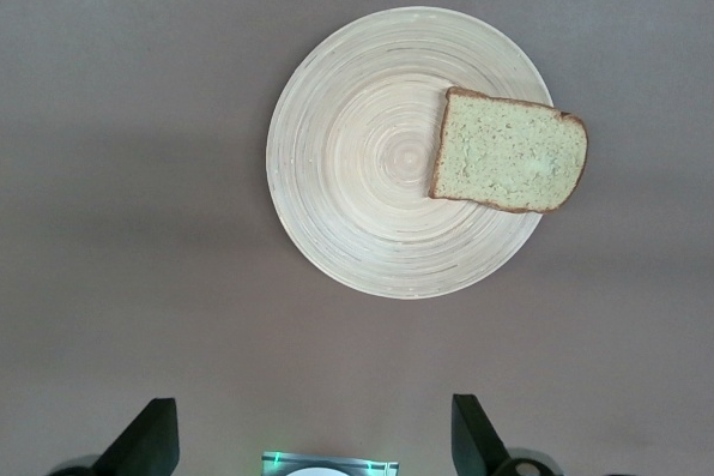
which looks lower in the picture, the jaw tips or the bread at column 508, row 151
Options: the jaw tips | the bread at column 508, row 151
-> the jaw tips
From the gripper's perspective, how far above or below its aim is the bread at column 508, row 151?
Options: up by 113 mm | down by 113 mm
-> up by 113 mm
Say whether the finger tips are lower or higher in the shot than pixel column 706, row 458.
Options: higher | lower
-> higher
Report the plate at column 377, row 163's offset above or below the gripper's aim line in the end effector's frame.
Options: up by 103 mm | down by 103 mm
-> up by 103 mm
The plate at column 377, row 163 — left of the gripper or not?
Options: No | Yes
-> No
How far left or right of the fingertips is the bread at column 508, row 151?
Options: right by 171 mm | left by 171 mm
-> right by 171 mm
